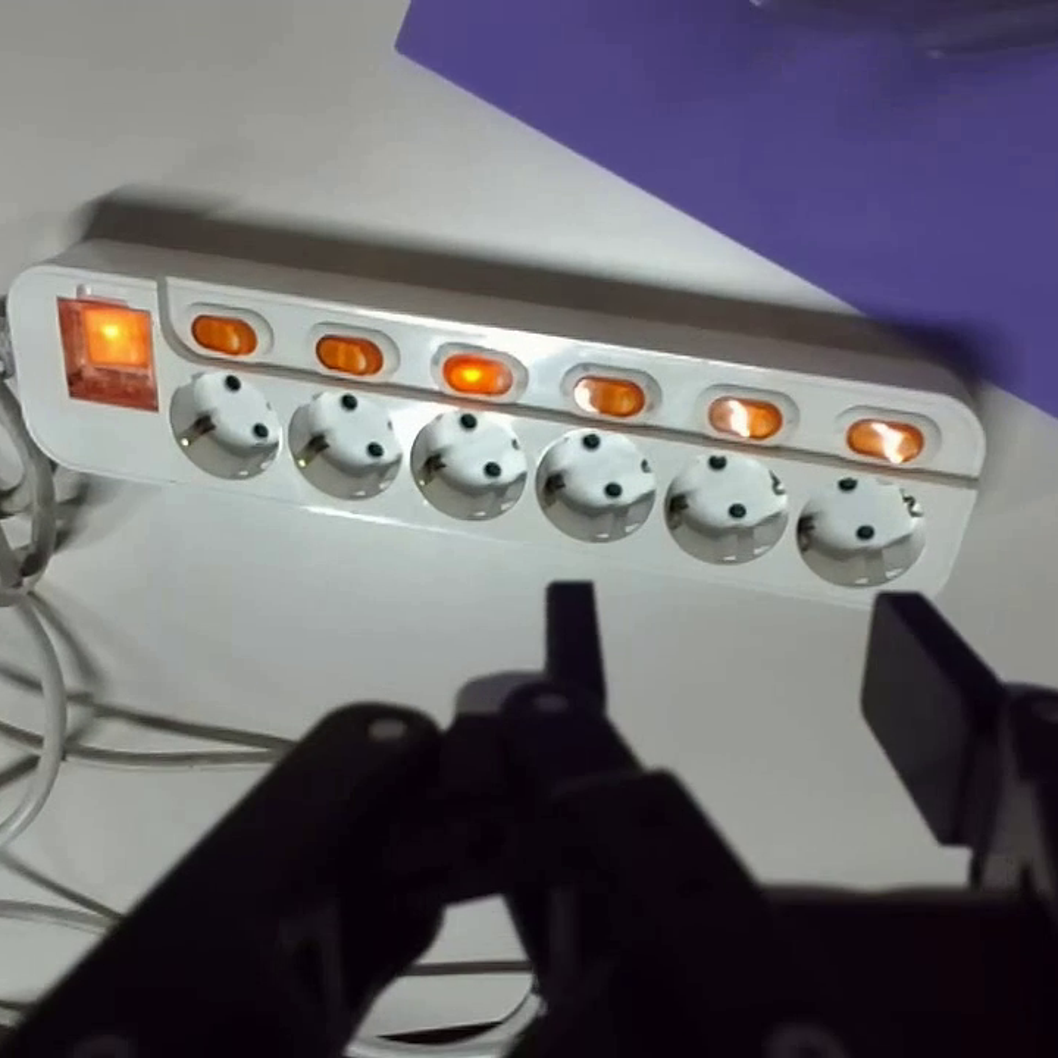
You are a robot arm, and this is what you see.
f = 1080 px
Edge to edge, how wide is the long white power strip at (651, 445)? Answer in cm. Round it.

I'd put it at 8cm.

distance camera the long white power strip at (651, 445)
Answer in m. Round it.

0.34m from the camera.

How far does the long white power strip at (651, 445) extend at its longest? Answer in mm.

308mm.

